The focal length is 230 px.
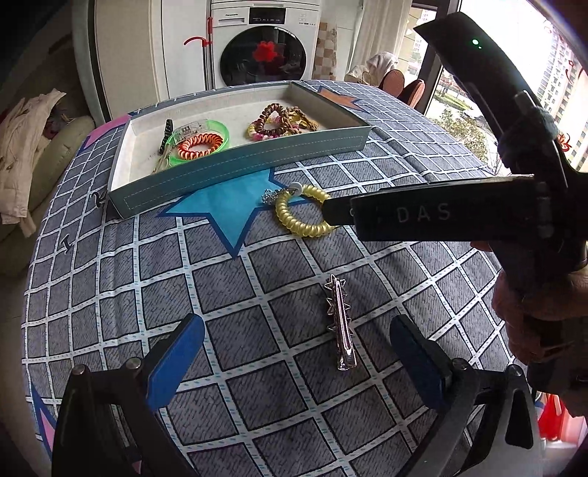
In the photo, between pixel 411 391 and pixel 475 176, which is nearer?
pixel 411 391

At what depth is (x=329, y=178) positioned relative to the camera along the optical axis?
221 millimetres

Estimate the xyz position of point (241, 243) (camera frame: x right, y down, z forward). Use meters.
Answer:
(-0.041, -0.006, 0.167)

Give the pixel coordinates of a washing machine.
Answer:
(268,44)

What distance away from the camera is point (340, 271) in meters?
0.161

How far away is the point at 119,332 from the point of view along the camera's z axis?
0.116m

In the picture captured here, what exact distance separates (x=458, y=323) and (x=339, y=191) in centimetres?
16.2

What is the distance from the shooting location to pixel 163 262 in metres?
0.150

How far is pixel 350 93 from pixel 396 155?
294 mm

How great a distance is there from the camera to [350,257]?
0.169m

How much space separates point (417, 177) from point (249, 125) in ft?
0.755

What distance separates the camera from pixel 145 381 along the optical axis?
0.056 m

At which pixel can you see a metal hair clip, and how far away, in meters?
[339, 323], 0.132 meters

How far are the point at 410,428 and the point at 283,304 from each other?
0.123 m

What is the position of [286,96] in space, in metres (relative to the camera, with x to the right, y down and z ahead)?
(-0.018, -0.284, 0.345)

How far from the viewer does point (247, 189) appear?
20.0 centimetres

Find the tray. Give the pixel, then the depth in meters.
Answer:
(235, 172), 0.202 meters

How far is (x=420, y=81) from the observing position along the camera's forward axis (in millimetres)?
735

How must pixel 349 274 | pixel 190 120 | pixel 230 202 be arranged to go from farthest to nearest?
pixel 190 120 → pixel 230 202 → pixel 349 274

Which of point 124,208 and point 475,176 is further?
point 475,176
